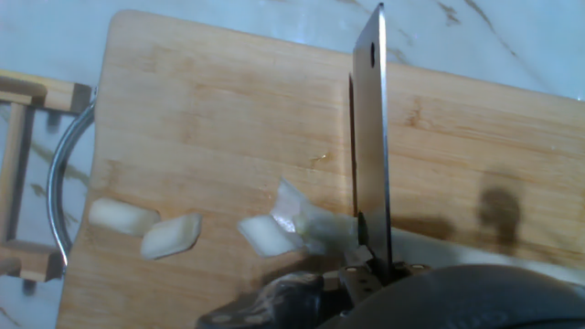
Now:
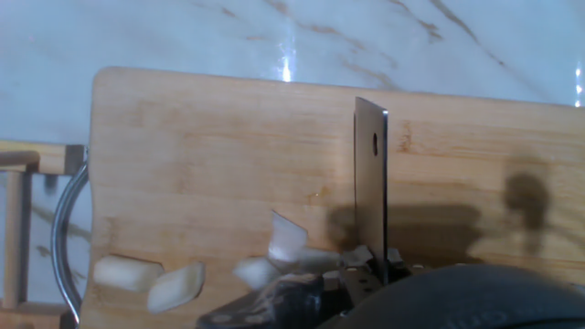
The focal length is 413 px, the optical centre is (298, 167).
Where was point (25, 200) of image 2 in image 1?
[25, 136]
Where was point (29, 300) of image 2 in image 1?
[18, 238]
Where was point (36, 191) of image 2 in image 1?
[37, 128]
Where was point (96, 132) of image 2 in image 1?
[107, 73]
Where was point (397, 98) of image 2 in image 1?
[410, 72]
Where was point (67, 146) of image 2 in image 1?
[75, 84]
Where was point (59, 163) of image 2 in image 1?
[66, 99]
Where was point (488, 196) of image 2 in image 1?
[488, 177]
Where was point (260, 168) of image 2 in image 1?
[268, 127]
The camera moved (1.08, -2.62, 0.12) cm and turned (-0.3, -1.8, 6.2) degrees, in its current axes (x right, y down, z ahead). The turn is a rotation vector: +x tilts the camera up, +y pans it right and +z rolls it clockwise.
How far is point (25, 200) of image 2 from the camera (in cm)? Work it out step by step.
Match in image 1: (25, 136)
Lens distortion: small
With the camera's turn undone = (25, 136) rotated by (0.3, 1.8, -6.2) degrees = (41, 163)
Parallax in y = 163 - 200 = -37 px
Pixels from centre = 163 - 167 = -4 px
Depth = (focal length * move down - pixels from centre * move ahead) / parallax = (413 * (-2.62) - (-4) * 0.12) / (-37) = (-1082.06 - (-0.48)) / (-37) = -1081.58 / (-37) = 29.2 cm
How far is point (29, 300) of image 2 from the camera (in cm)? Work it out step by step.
Match in image 1: (18, 238)
Lens distortion: small
With the camera's turn undone = (18, 238) rotated by (0.3, 1.8, -6.2) degrees = (46, 263)
Parallax in y = 263 - 300 = -37 px
Pixels from centre = 263 - 167 = 96 px
Depth = (focal length * move down - pixels from centre * move ahead) / parallax = (413 * (-2.62) - 96 * 0.12) / (-37) = (-1082.06 - 11.52) / (-37) = -1093.58 / (-37) = 29.6 cm
